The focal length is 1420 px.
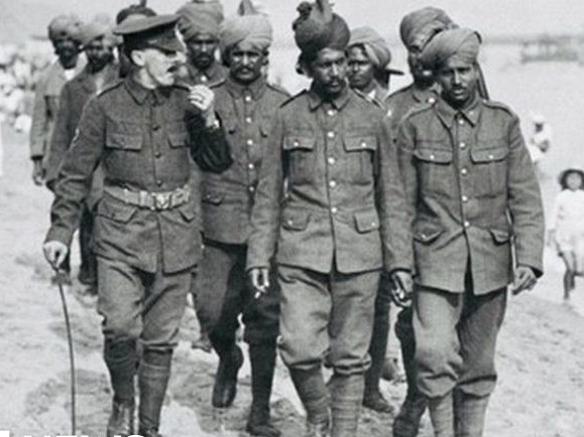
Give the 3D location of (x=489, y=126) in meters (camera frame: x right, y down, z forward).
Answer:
(0.86, -0.40, 6.12)

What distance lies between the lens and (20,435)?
6.72 meters

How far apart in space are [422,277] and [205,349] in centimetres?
255

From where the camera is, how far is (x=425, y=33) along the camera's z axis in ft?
23.0

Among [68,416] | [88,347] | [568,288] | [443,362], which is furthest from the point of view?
[568,288]

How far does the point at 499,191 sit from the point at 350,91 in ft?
2.58

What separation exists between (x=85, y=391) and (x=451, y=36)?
296 centimetres

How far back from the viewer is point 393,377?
8228 mm

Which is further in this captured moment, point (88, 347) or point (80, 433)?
point (88, 347)

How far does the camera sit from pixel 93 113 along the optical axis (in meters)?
6.19

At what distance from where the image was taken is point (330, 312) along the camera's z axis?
6.19 m

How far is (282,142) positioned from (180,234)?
60 centimetres

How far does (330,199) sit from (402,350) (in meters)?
1.24

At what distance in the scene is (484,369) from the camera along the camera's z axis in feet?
20.4

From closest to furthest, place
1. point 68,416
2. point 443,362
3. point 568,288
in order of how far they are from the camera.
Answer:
1. point 443,362
2. point 68,416
3. point 568,288

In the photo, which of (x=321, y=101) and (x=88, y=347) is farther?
(x=88, y=347)

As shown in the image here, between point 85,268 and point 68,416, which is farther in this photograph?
point 85,268

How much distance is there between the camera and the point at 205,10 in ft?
22.5

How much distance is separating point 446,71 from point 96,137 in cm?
154

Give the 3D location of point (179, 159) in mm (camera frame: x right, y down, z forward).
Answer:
(-494, -259, 6256)

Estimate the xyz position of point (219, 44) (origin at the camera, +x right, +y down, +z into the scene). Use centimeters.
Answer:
(-35, -83, 682)

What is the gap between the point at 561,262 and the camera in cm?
1543

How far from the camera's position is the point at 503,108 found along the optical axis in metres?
6.12
